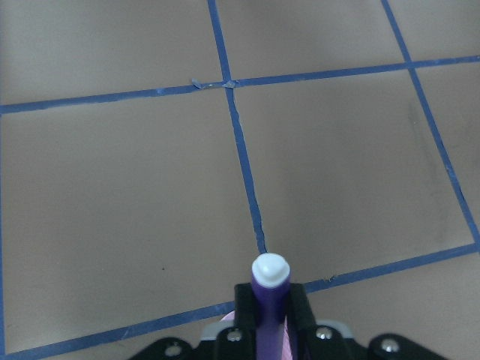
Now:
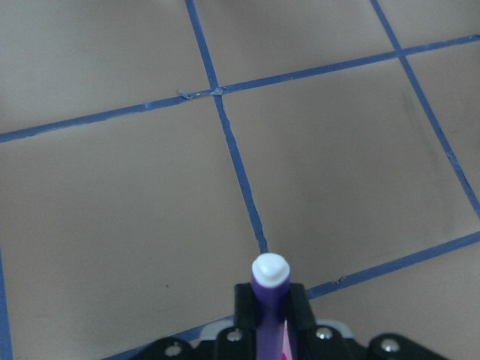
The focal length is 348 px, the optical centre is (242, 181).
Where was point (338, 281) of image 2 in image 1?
[330, 280]
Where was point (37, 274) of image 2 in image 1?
[35, 246]
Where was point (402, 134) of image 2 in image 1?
[404, 144]
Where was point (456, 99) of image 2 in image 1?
[459, 115]
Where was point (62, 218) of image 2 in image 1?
[65, 193]
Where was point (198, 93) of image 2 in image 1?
[210, 84]
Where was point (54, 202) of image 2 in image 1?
[58, 177]
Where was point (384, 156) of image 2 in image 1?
[385, 163]
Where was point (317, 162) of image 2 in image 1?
[320, 162]
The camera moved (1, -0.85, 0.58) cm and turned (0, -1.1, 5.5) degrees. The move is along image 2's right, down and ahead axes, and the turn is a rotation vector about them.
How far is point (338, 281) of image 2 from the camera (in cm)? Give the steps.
Same point in image 1: (330, 280)
Lens distortion: small
With the camera's turn undone = (330, 280) rotated by (0, 1.1, -5.5) degrees = (346, 271)
Shift in y = 271 - 281 = -10 px
Pixels from centre = 271 - 181 = 90 px
Depth = (focal length * move down - pixels from centre * move ahead) / shift = (348 * (-0.85) - 90 * 0.58) / (-10) = (-295.8 - 52.2) / (-10) = -348 / (-10) = 34.8 cm
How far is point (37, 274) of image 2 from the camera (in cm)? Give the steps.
Same point in image 1: (35, 246)
Lens distortion: small
With the camera's turn undone = (35, 246) rotated by (0, 1.1, -5.5) degrees = (51, 264)
Shift in x = 51 - 37 = 14 px
Pixels from centre = 51 - 242 = -191 px
Depth = (focal length * move right - pixels from centre * move ahead) / shift = (348 * 1 - (-191) * 0.58) / 14 = (348 - (-110.78)) / 14 = 458.78 / 14 = 32.8 cm
